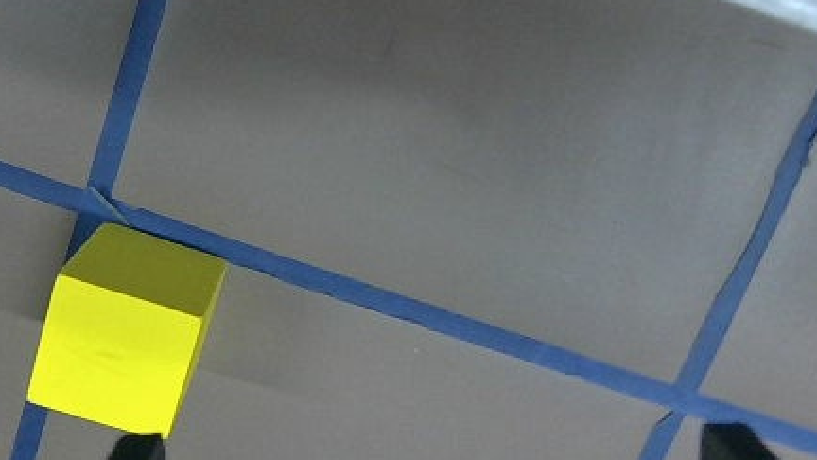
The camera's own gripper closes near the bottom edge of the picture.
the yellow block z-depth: 28.6 centimeters
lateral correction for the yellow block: 8.6 centimeters to the left
